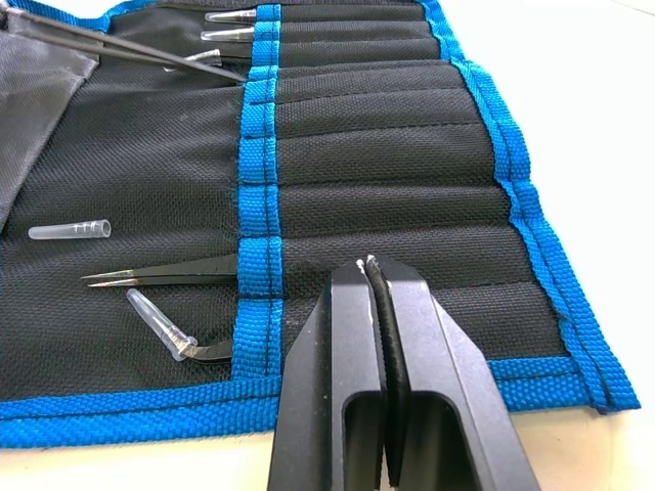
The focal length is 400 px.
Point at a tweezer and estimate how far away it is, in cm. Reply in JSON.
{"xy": [210, 270], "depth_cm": 11.0}
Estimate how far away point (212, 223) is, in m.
0.118
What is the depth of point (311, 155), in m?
0.128
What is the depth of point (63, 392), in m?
0.094
